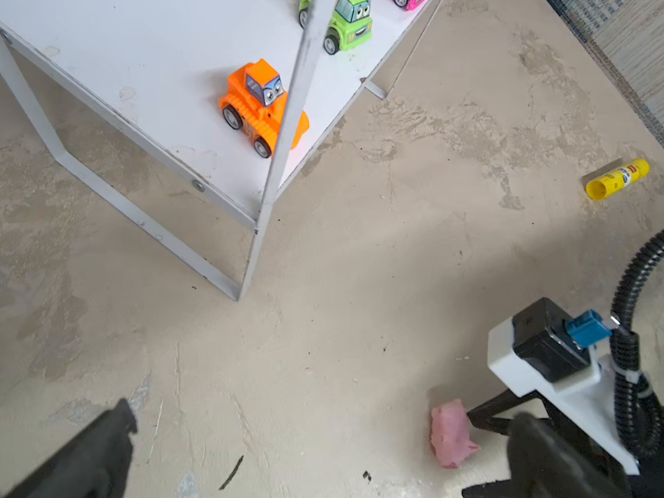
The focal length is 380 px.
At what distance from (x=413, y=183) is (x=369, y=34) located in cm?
20.9

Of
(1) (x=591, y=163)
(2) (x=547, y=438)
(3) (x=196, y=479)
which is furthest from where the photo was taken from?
(1) (x=591, y=163)

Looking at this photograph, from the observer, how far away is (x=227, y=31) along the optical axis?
0.731ft

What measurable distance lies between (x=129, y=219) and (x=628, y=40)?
770 mm

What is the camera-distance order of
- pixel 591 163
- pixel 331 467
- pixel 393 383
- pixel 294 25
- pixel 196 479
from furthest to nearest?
pixel 591 163 → pixel 393 383 → pixel 331 467 → pixel 196 479 → pixel 294 25

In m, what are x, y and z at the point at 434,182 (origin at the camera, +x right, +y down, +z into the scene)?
(0.115, -0.073, 0.438)

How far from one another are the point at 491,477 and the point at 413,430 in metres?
0.078

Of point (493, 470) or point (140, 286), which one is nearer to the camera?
point (140, 286)

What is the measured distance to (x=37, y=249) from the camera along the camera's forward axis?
1.007 feet

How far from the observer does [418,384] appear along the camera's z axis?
360mm

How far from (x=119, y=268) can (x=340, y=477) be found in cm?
24.0

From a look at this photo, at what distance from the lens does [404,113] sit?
0.461 m

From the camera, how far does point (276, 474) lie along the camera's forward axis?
30.7cm

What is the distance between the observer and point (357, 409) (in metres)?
0.338

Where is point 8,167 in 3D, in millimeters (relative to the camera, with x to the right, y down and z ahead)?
(-281, -67, 319)

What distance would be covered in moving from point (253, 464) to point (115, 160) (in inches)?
10.77

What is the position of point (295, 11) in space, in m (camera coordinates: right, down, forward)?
(-0.025, -0.148, 0.242)

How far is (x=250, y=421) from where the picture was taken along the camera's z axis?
31.2 centimetres

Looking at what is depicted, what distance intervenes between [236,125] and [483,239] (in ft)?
1.056

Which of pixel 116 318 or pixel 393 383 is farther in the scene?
pixel 393 383

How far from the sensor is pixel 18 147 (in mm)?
326

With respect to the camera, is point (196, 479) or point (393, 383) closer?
point (196, 479)

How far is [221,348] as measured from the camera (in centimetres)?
32.3
